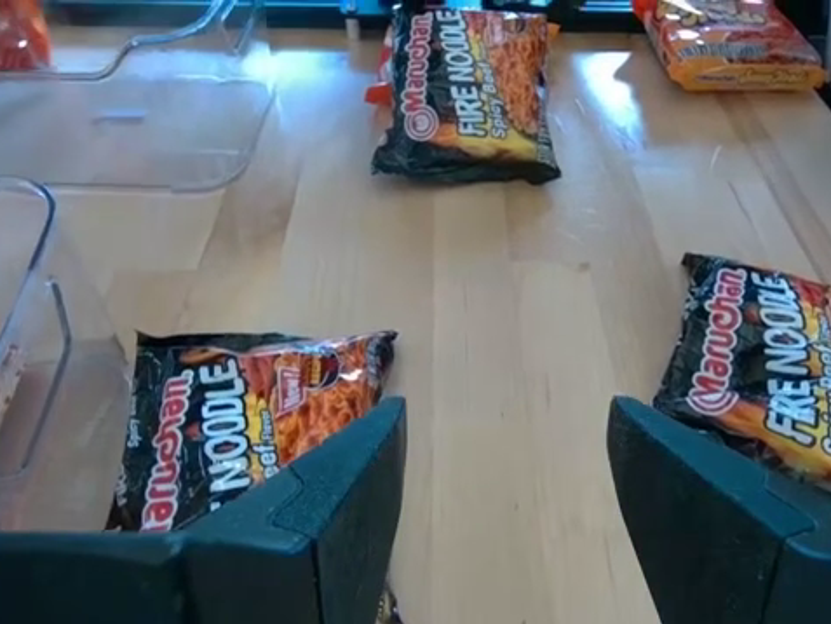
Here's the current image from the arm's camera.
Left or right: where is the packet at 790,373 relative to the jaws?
right

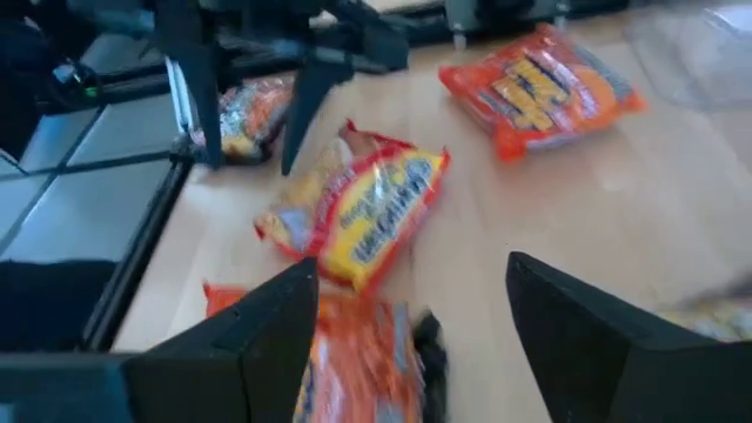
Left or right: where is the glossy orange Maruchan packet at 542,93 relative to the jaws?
right

